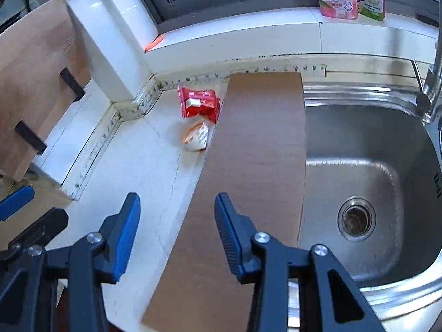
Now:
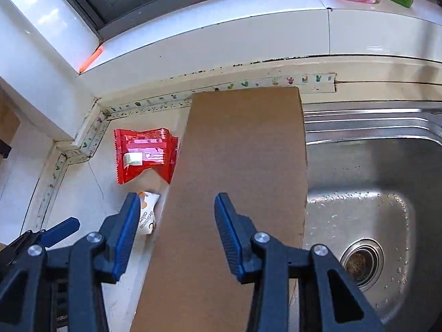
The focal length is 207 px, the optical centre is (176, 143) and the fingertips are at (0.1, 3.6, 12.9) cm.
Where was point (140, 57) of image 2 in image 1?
[196, 45]
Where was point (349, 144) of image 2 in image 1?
[339, 117]
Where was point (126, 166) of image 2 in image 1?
[188, 107]
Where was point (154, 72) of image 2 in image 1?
[204, 57]
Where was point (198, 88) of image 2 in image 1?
[234, 70]
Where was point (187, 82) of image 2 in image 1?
[227, 65]
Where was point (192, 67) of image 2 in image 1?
[231, 56]
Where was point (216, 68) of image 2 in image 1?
[247, 57]
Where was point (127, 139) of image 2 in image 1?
[187, 93]
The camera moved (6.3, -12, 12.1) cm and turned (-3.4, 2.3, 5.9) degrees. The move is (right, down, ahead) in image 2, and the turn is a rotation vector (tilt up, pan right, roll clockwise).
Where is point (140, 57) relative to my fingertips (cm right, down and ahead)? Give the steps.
In image 1: (196, 45)
Lens distortion: too large to triangulate
Depth by eye ~ 30.4 cm
Right of the camera ~ -5.8 cm
Down from the camera ~ -13.6 cm
From the fingertips = (right, down, depth) - fingertips = (-5.8, -13.6, 30.4) - (0.1, 3.6, 12.9) = (-5.9, -17.2, 17.5) cm
Between the fingers? no
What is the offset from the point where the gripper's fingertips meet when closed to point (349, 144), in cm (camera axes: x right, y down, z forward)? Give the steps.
In image 1: (339, 117)
Lens distortion: too large to triangulate
Depth by eye ~ 20.4 cm
Right of the camera ~ 22.9 cm
Down from the camera ~ 0.2 cm
From the fingertips = (right, down, depth) - fingertips = (22.9, 0.2, 20.4) - (0.1, 3.6, 12.9) = (22.8, -3.4, 7.5) cm
Between the fingers? no
